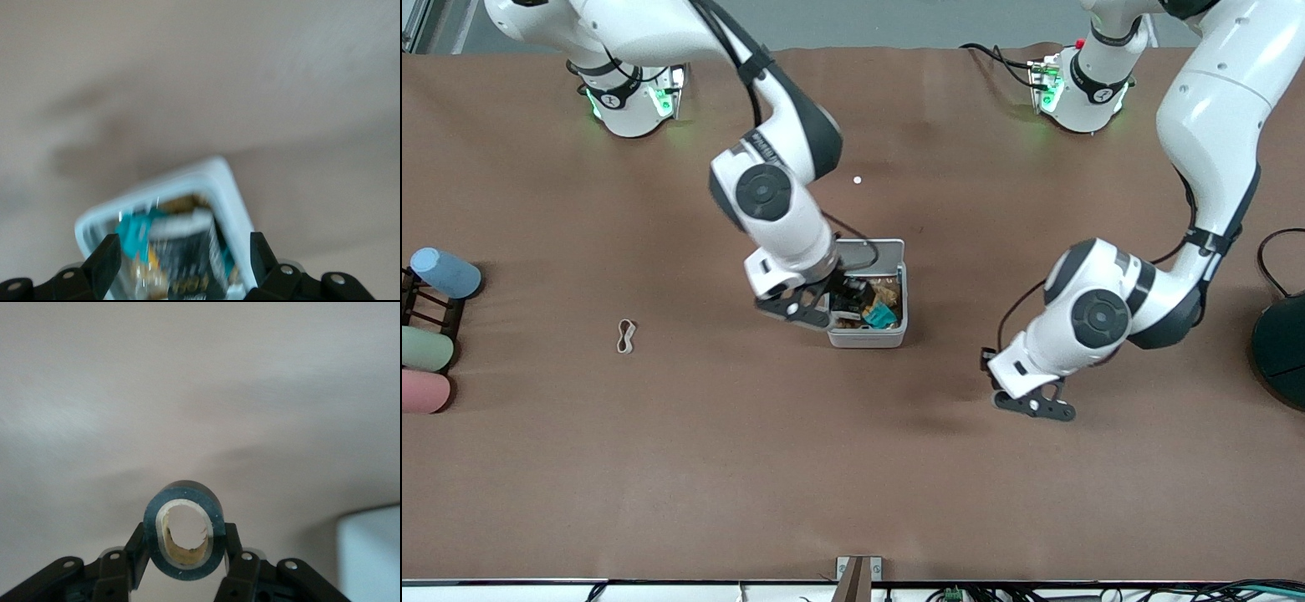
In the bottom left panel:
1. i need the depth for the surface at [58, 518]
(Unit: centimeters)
24.4 cm
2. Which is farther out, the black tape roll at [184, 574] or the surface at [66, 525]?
the surface at [66, 525]
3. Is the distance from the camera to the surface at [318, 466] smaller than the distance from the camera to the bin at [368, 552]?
no
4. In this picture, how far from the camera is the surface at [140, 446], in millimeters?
238 mm
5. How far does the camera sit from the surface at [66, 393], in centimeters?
22.5 cm
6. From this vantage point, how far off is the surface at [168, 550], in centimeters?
13.8 cm
